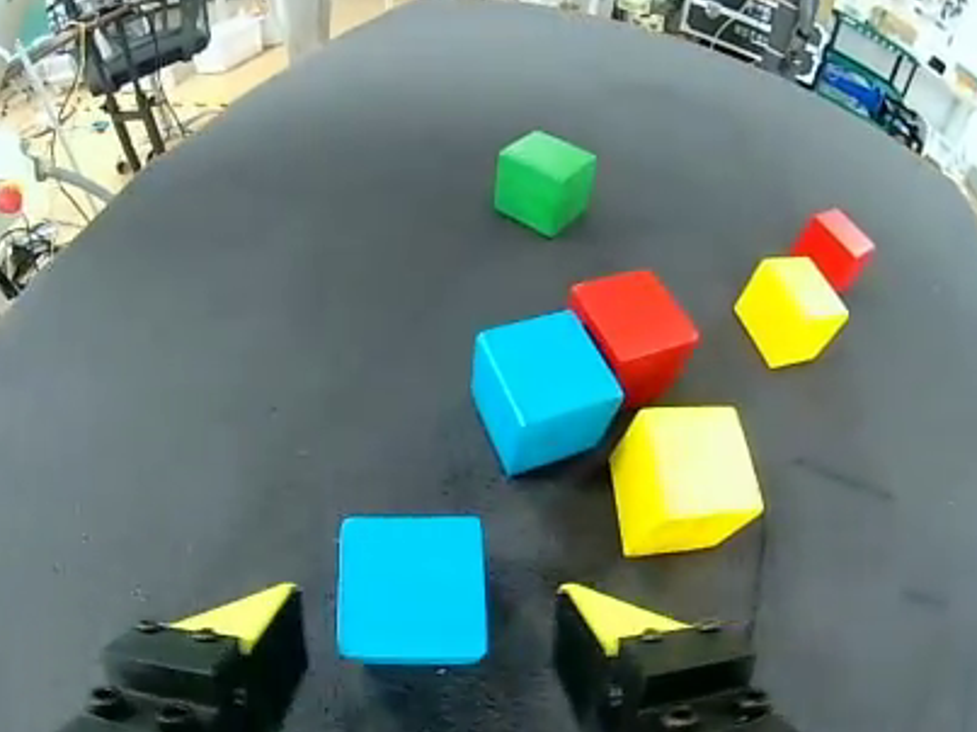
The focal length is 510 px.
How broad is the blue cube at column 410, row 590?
1.2 inches

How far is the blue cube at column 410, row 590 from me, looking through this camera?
3.8 inches

